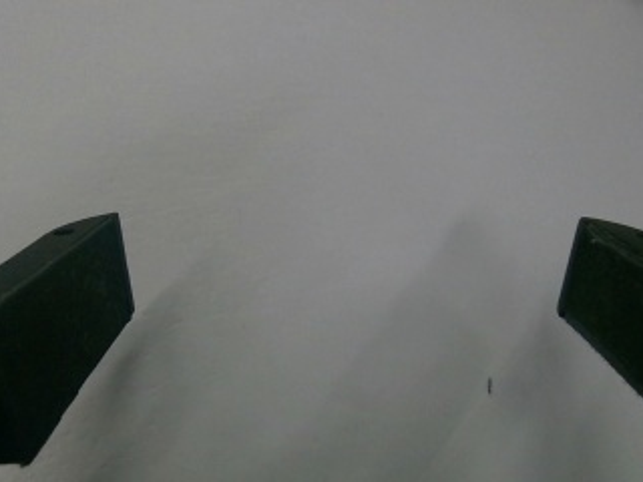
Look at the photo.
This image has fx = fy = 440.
depth to point [149, 394]	101 mm
point [429, 173] depth beyond point [37, 424]	73 mm
point [159, 47] depth value	152 mm
closer one (point [503, 356], point [595, 191])	Point [503, 356]
real distance point [149, 394] to point [429, 173]	100 mm
